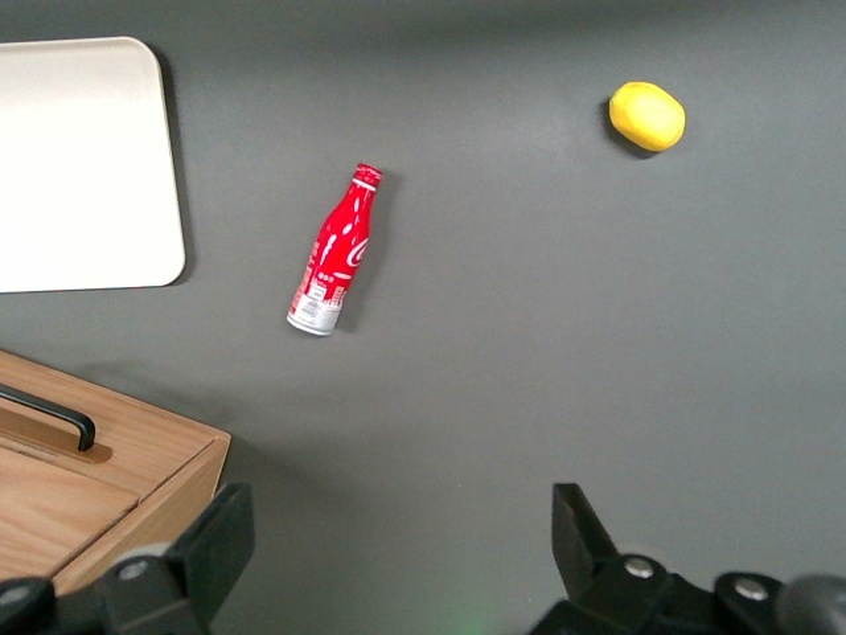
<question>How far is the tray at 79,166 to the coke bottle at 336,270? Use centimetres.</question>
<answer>Approx. 31.9 centimetres.</answer>
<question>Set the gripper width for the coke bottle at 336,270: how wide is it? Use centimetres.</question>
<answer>Approx. 5.3 centimetres.</answer>
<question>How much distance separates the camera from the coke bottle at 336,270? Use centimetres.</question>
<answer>Approx. 55.1 centimetres.</answer>
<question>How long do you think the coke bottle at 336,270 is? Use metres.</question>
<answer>Approx. 0.194 metres.</answer>
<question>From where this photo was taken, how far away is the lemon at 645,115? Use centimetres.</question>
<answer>Approx. 49.8 centimetres.</answer>
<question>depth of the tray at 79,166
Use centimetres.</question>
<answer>Approx. 57.0 centimetres.</answer>
